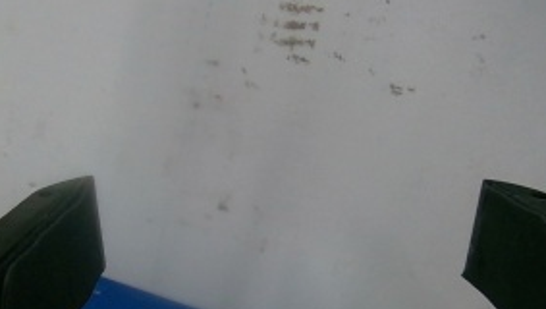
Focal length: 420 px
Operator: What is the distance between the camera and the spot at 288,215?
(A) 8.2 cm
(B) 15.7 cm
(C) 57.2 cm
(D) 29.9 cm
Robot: (D)
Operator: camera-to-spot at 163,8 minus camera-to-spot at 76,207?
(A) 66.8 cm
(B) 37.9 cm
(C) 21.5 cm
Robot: (C)
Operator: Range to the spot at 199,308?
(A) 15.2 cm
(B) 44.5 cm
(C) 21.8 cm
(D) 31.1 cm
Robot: (D)
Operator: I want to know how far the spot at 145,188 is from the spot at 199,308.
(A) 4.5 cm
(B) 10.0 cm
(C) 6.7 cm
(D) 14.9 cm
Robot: (B)
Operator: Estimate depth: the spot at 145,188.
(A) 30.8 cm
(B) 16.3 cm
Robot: (A)
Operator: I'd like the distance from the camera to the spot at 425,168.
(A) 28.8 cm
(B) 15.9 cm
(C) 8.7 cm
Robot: (A)
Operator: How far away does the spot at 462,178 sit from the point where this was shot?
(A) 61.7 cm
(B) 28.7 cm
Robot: (B)
